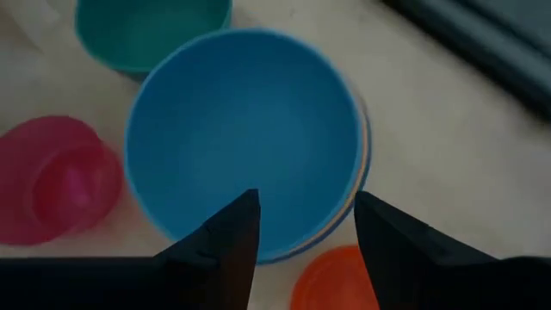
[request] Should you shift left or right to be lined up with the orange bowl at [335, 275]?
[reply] right
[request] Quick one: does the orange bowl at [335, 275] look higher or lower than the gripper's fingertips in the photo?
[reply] lower
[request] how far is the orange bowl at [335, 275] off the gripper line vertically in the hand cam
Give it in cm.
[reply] 13.9 down
